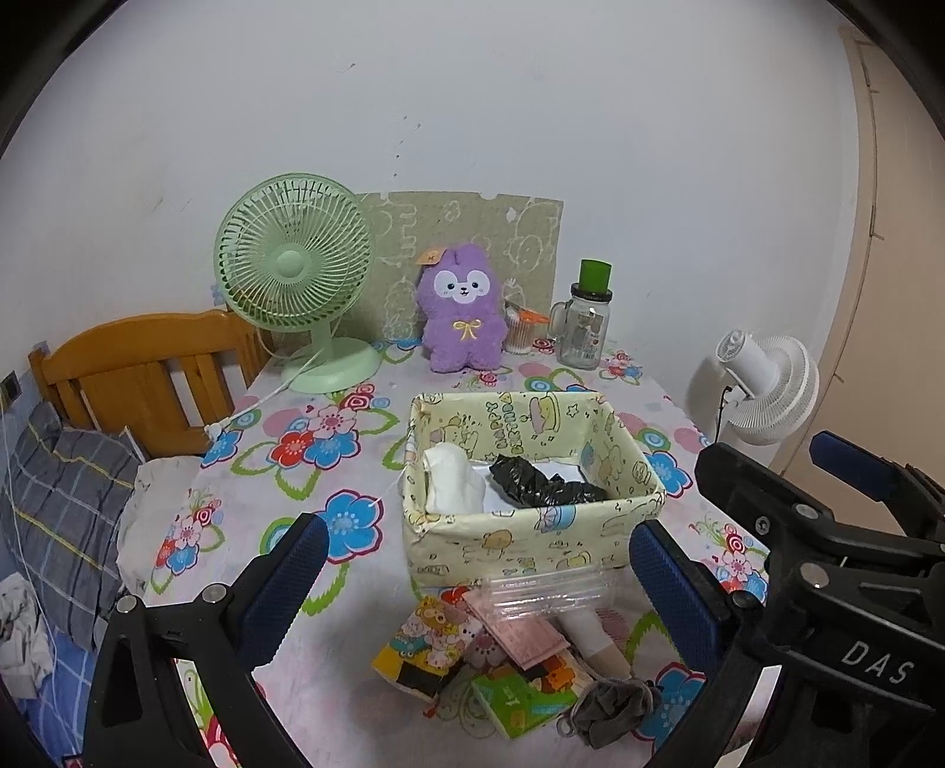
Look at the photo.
<question>If the purple plush bunny drifted to the left in the image, would it gain clearance from the white fan near 775,374?</question>
<answer>yes</answer>
<question>If the robot grabbed the green desk fan near 293,257 when it meant to grab the purple plush bunny, did it err to the right or left?</question>
<answer>left</answer>
<question>Suppose a caption reads 'the green desk fan near 293,257 appears on the right side of the white fan near 775,374'. Is the caption correct?</question>
<answer>no</answer>
<question>In pixel coordinates where y counts downward from the top row, which of the green desk fan near 293,257 or the white fan near 775,374 has the smaller y value?</question>
<answer>the green desk fan</answer>
